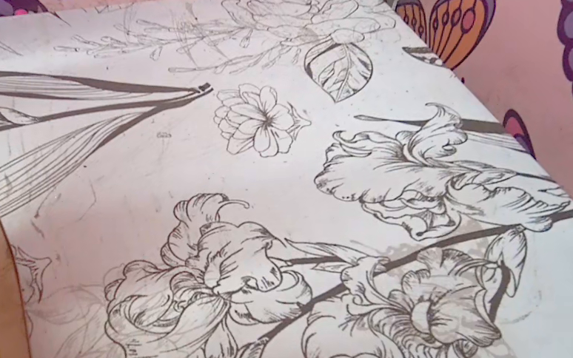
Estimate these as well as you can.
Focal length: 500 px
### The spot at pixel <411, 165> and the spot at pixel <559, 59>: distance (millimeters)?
~129 mm

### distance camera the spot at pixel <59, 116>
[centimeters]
The depth is 28.9 cm.

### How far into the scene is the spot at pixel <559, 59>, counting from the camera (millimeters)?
Approximately 358 mm.

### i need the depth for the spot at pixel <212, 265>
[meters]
Maybe 0.229 m.

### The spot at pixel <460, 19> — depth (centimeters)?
The depth is 43.2 cm.

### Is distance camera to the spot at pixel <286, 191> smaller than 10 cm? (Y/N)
N.

